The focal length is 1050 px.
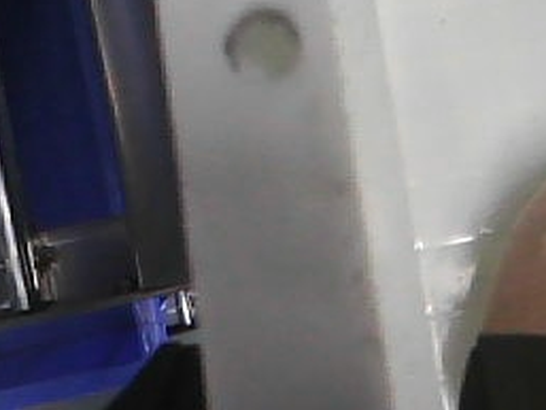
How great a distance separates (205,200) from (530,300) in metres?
0.19

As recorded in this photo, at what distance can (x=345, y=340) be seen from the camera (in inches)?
2.92

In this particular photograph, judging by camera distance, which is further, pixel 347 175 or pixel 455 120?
pixel 455 120

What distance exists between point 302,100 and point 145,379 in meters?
0.04

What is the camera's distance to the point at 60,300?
0.45m

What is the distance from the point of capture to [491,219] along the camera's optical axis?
0.30 metres

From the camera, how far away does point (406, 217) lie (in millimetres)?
290

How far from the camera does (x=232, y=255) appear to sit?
0.08 meters

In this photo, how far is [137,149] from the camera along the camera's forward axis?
33.8cm

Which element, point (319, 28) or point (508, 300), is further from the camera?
point (508, 300)

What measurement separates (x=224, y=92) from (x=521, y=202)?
0.24 metres

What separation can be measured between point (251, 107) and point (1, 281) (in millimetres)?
344

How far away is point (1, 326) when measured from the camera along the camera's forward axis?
0.38 m

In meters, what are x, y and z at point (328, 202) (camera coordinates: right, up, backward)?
(0.004, 0.000, -0.075)

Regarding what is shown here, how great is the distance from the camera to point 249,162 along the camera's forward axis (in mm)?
75

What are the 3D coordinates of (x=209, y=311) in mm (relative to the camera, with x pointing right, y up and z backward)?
(-5, -7, -76)

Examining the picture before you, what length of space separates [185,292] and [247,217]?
258 millimetres

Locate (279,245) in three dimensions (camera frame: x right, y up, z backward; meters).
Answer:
(0.000, -0.003, -0.075)

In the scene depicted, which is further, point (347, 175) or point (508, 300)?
point (508, 300)

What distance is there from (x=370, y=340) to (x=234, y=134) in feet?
0.06

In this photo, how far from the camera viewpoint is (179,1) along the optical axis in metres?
0.08
